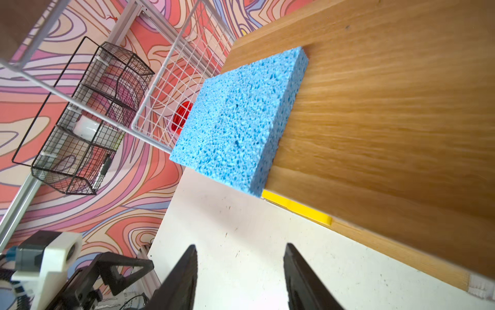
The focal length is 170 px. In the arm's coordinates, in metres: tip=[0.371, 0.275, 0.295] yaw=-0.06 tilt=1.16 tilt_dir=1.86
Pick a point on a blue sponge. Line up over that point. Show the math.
Blue sponge: at (227, 142)
Going straight down, the gripper lands at: (343, 266)
Offset right in the picture: about -0.019 m
Offset up in the picture: about 0.087 m
Picture right, in the arm's axes = (cos(yaw), sin(yaw)) = (cos(-0.06), sin(-0.06)) = (0.998, -0.060)
Picture up, in the arm's axes = (-sin(yaw), cos(yaw)) = (0.060, 0.998)
Move = offset right * picture right + offset up * picture up = -0.019 * (0.998, -0.060) + 0.087 * (0.060, 0.998) = (-0.014, 0.088) m
Goal = tip + move = (0.371, 0.275) + (-0.014, 0.088) = (0.357, 0.363) m
Length of the move = sqrt((-0.014)^2 + 0.088^2) = 0.089 m
Lined up already (within 0.02 m)? 0.089 >= 0.02, so no
